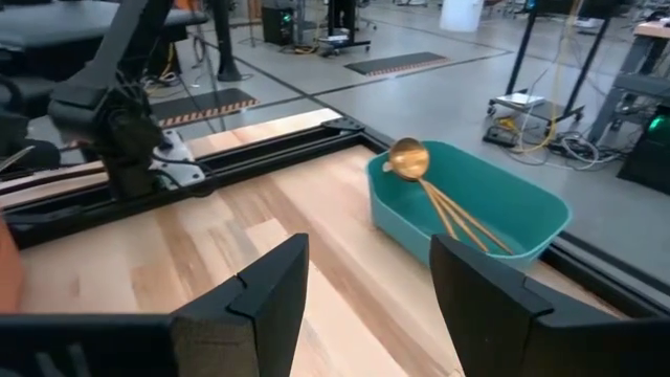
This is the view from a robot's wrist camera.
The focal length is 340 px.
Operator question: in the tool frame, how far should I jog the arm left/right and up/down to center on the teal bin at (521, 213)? 202 mm right, 110 mm down
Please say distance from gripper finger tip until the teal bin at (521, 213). 353 mm
